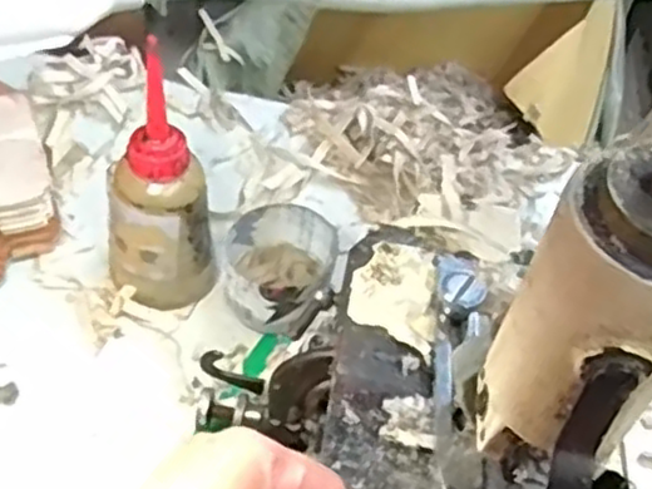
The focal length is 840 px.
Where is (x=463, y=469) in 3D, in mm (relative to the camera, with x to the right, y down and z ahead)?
(53, 87, 327)

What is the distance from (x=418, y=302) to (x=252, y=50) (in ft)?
2.035

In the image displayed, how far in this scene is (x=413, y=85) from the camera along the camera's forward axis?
26.19 inches

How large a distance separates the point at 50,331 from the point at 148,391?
74 mm

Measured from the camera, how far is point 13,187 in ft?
1.689

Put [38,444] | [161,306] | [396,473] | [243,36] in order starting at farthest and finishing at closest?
1. [243,36]
2. [161,306]
3. [38,444]
4. [396,473]

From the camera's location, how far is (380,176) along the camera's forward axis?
622 mm

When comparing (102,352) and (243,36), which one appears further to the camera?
(243,36)

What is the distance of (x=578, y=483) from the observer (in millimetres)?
242

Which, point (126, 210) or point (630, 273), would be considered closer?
point (630, 273)

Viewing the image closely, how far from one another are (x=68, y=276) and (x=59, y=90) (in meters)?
0.168

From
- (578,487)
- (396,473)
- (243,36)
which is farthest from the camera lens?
(243,36)

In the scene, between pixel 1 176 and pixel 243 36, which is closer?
pixel 1 176

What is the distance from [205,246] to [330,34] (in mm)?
813

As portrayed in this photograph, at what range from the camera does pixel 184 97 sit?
0.656 meters

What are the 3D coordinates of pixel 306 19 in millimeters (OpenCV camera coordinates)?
(-23, -264, 988)

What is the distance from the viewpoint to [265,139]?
638 mm

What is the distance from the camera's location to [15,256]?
536 millimetres

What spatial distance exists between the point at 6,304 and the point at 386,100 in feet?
1.019

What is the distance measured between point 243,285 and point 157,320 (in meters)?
0.065

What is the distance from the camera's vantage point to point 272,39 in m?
0.959

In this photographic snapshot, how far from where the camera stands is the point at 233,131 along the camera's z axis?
0.645 metres

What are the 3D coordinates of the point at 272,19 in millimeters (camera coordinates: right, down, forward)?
(-60, -254, 952)
